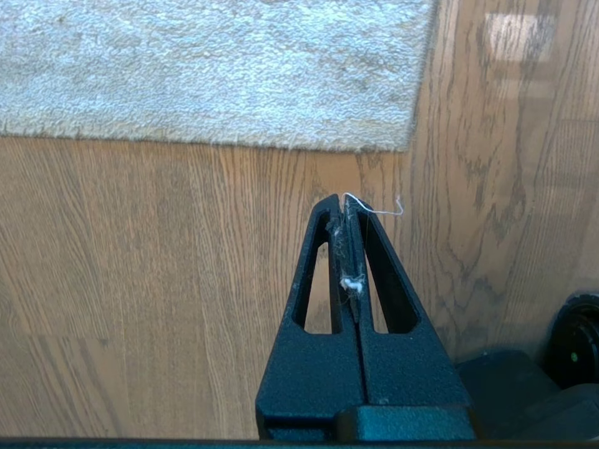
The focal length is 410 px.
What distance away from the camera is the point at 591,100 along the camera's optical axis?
397 mm

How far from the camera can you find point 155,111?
0.414 meters

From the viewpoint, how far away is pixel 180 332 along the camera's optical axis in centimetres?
55.3

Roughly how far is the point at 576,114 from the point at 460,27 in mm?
151

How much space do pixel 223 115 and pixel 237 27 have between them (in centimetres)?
8.3

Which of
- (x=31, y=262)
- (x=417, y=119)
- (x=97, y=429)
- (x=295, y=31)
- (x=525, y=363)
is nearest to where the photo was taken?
(x=295, y=31)

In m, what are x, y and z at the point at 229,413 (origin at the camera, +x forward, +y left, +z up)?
(0.613, 0.107, -0.290)

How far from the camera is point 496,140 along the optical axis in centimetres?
42.0

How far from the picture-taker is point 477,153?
427 mm

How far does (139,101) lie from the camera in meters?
0.411

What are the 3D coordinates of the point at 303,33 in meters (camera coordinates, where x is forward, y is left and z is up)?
(0.375, -0.004, 0.176)

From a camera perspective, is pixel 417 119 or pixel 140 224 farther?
pixel 140 224

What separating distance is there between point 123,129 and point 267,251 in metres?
0.206

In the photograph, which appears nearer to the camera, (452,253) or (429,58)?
(429,58)

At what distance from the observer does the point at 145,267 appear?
0.511 m

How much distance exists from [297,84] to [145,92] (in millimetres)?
154

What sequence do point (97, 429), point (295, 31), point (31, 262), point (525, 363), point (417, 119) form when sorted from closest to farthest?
point (295, 31)
point (417, 119)
point (525, 363)
point (31, 262)
point (97, 429)

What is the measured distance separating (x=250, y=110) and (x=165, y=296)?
273mm

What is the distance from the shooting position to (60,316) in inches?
21.85

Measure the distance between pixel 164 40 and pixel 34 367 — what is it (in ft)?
1.698

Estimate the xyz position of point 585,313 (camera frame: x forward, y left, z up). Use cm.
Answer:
(44.4, -32.3, -10.1)

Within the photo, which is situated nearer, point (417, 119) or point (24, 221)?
point (417, 119)

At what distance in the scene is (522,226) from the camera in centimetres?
46.0
